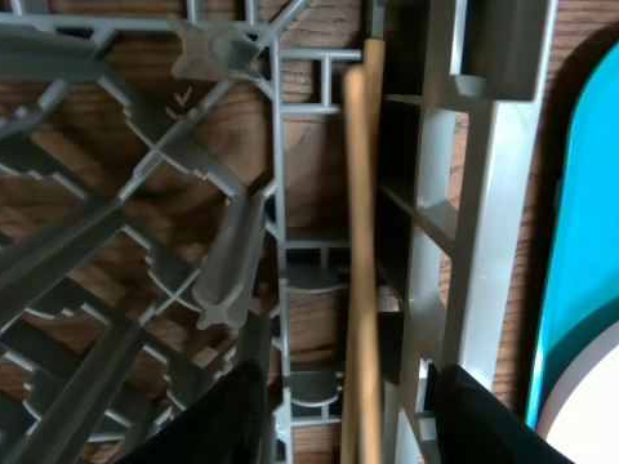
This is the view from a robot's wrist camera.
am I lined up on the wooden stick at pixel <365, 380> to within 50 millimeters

yes

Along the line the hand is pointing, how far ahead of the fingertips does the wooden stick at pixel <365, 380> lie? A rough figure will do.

37 millimeters

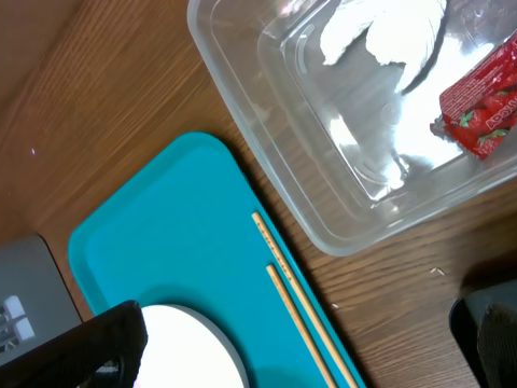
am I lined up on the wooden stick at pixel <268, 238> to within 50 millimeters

no

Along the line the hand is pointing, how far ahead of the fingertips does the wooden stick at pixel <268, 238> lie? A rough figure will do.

213 millimeters

